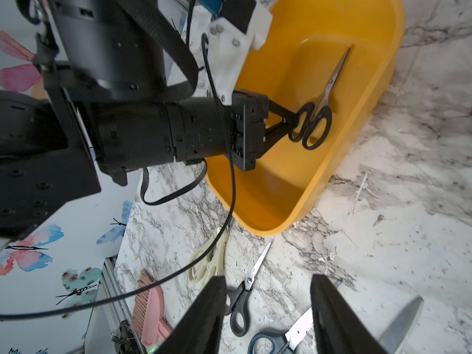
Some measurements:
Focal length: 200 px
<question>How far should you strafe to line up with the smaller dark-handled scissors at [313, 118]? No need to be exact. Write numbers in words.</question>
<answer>six centimetres right</answer>
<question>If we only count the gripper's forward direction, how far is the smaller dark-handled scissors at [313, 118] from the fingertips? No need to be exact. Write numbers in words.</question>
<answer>nineteen centimetres</answer>
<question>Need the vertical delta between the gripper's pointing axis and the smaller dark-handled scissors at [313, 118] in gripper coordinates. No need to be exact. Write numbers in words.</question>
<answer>four centimetres up</answer>
